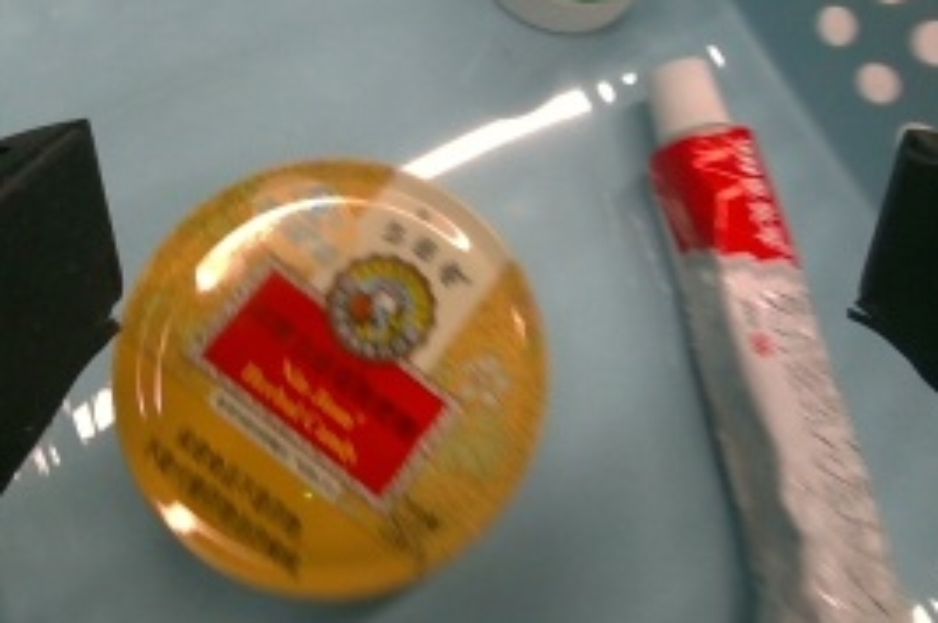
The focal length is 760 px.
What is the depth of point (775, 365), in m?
0.136
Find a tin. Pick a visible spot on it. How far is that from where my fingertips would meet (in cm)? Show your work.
Where the fingertips would meet: at (470, 187), depth ≈ 10.8 cm
Tin: at (330, 379), depth ≈ 12.2 cm
Forward = object depth - fingertip depth = 12.2 - 10.8 = 1.4 cm
Right of the fingertips ≈ -2.2 cm
Down from the fingertips ≈ 3.0 cm
Distance = √(forward² + right² + down²) = √(1.4² + (-2.2)² + 3.0²) = 4.0 cm
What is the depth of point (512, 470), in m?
0.122
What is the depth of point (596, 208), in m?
0.162
